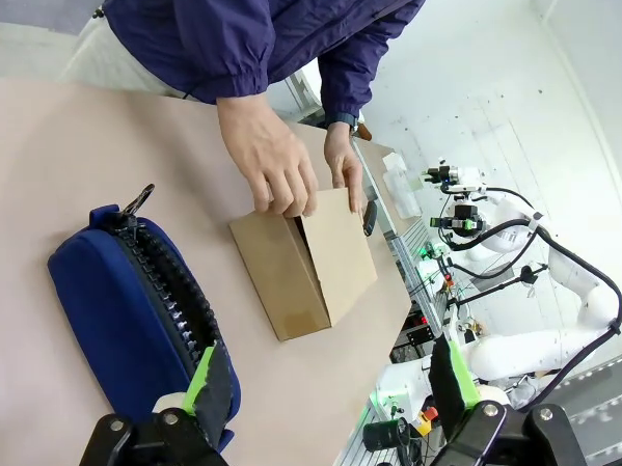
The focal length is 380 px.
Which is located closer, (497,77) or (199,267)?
(199,267)

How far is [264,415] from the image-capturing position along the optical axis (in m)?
0.432

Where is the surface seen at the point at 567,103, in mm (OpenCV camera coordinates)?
(2348, -1191, 2742)

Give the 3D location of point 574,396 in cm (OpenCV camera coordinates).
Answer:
(259.0, 159.2, 279.3)

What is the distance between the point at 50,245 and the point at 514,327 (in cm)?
387.4

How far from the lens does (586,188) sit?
2.806 metres

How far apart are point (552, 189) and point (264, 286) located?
335.8 cm

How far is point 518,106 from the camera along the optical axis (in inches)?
115.38

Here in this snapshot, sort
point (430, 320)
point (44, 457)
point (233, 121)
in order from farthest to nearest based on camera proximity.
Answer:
point (430, 320), point (233, 121), point (44, 457)

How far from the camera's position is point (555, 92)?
2.772 meters

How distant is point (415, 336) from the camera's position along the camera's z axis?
2.067 meters

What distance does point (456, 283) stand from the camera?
2.535 m

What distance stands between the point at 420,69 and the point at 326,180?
284.9 centimetres

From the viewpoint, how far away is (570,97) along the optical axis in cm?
271.8

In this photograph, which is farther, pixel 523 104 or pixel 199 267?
pixel 523 104

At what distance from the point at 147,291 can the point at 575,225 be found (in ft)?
12.098

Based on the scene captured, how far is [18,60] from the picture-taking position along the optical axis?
0.991m

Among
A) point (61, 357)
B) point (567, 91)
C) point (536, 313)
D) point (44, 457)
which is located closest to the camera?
point (44, 457)

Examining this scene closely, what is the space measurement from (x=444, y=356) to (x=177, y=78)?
60.3 cm

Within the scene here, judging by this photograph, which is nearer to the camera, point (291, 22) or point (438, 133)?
point (291, 22)

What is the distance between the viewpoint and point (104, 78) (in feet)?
1.723

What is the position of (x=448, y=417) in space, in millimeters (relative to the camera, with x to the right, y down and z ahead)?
(45, 61, 108)

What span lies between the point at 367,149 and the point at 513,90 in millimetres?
1931
